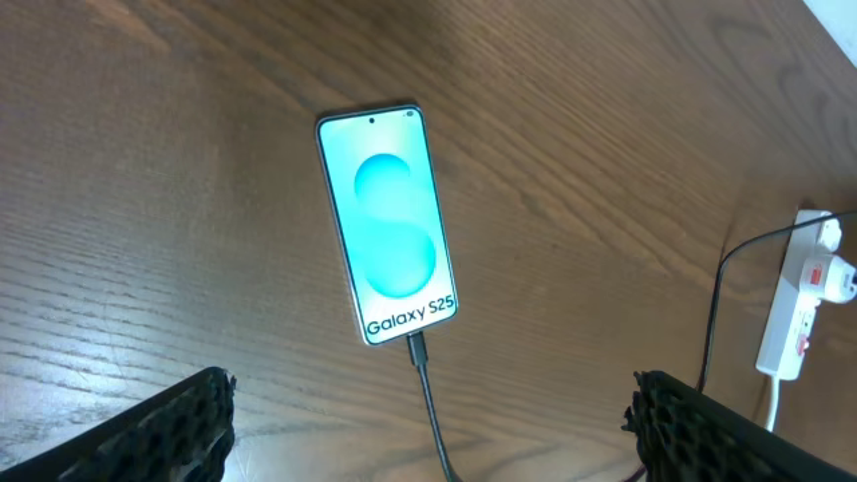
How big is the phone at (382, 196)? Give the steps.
True size ≈ 14.7 cm
Edge pixels: (366, 110), (408, 333)
Apparent size = √((408 - 366)² + (333 - 110)²) = 227 px
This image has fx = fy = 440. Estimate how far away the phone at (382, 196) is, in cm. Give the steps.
Depth = focal length · true size / apparent size = 440 · 14.7 / 227 = 28.5 cm
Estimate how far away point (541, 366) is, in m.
0.365
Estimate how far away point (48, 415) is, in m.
0.215
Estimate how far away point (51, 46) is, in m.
0.201
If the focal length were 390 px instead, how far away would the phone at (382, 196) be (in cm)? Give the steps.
Depth = focal length · true size / apparent size = 390 · 14.7 / 227 = 25.3 cm
